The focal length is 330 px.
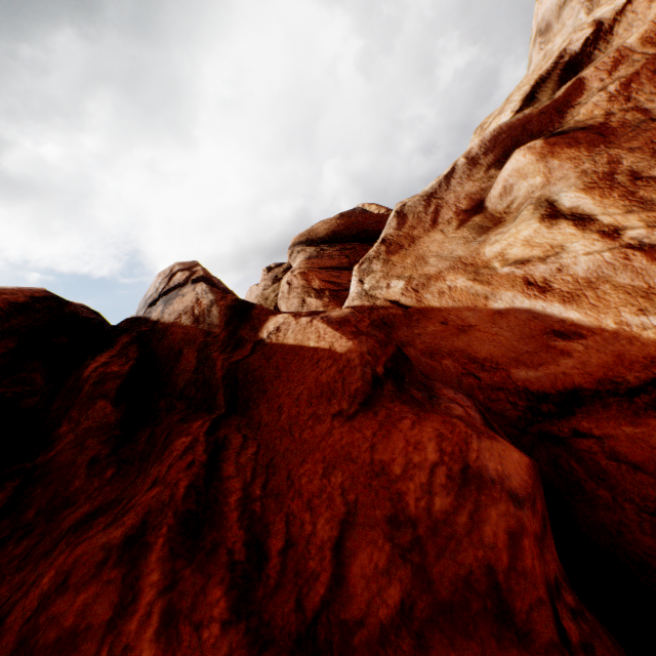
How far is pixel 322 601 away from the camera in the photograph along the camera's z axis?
2.21 metres

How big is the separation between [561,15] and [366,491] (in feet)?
37.1

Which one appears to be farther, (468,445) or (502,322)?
(502,322)

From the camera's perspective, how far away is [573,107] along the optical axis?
22.0 feet

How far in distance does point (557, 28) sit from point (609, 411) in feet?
30.1

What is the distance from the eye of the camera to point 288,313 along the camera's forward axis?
5398mm

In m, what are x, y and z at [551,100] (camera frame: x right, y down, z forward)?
(4.78, -4.85, 7.00)

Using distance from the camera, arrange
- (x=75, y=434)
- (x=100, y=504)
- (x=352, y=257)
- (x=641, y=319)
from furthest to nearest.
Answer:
(x=352, y=257)
(x=641, y=319)
(x=75, y=434)
(x=100, y=504)

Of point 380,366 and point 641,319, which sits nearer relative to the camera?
point 380,366

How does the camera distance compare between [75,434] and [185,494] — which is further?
[75,434]

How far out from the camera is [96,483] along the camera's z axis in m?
3.38

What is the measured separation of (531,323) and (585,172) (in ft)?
10.1

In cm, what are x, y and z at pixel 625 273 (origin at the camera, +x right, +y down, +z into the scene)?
(470, -86, 517)

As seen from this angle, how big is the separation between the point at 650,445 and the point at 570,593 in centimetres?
239

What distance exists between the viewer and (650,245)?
5.11 meters

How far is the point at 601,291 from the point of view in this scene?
5262mm

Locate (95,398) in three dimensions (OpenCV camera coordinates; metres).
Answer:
(-2.95, 0.89, 4.17)

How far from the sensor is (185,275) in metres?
7.09

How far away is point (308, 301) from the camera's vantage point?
11.1 meters

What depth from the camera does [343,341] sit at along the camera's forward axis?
405cm

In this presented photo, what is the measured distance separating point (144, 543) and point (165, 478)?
0.62 meters

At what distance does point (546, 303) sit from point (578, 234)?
4.57ft

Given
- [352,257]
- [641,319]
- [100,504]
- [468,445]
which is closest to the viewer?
[468,445]
